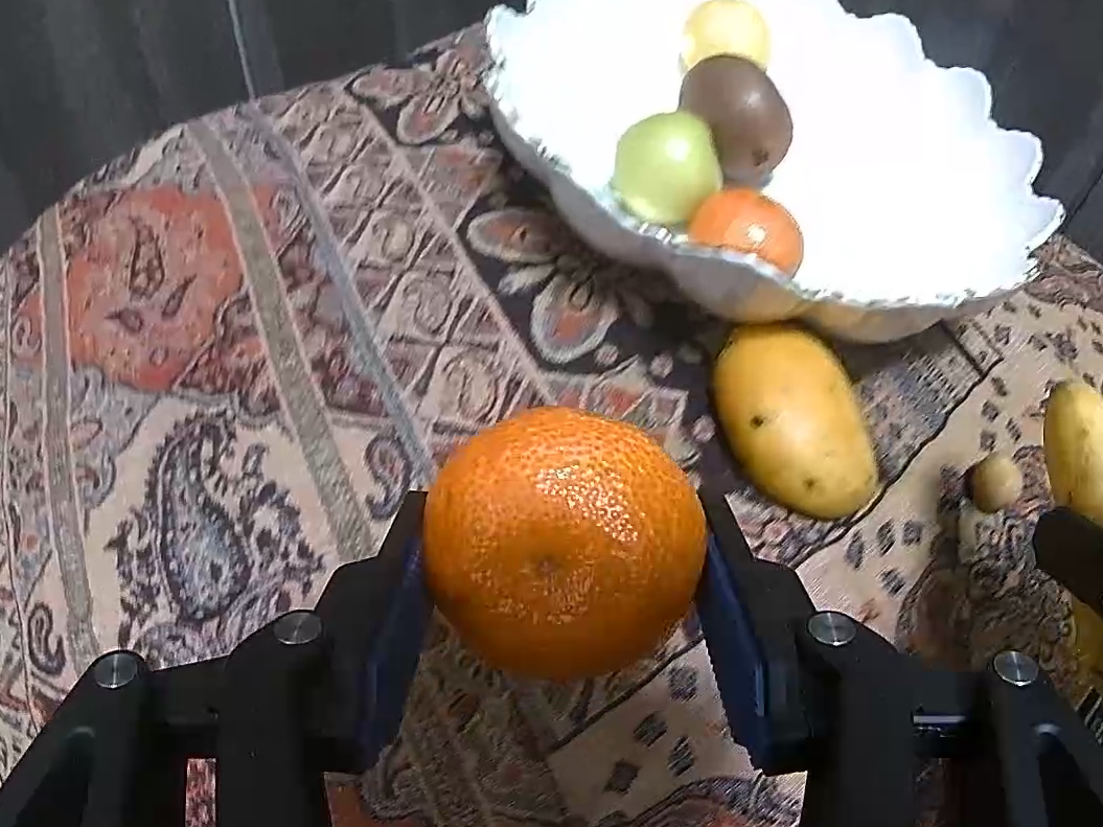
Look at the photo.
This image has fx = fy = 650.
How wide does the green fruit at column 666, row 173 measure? 0.044m
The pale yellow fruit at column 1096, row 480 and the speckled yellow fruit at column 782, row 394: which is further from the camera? the speckled yellow fruit
